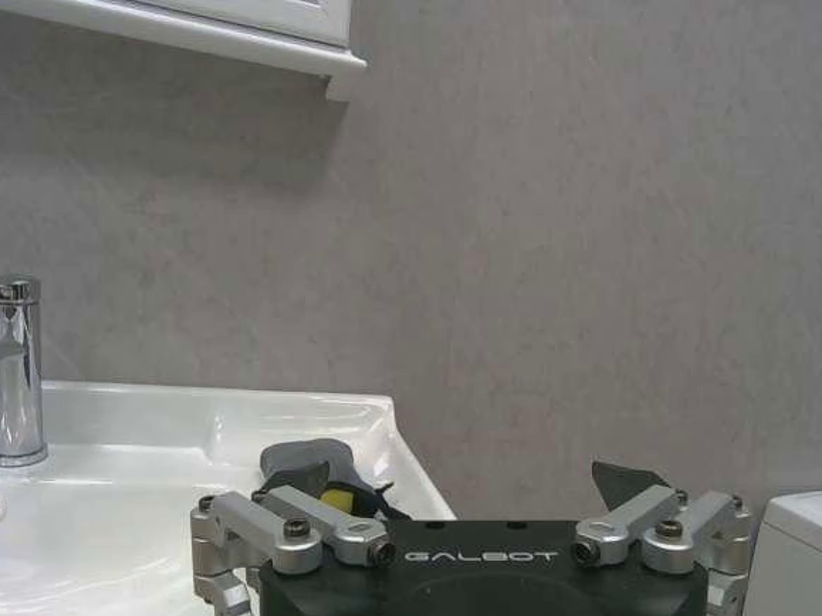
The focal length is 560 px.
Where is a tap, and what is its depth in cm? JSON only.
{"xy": [12, 374], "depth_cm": 54.8}
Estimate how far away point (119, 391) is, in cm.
63.9
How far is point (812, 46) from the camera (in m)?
0.860
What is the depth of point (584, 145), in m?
0.777
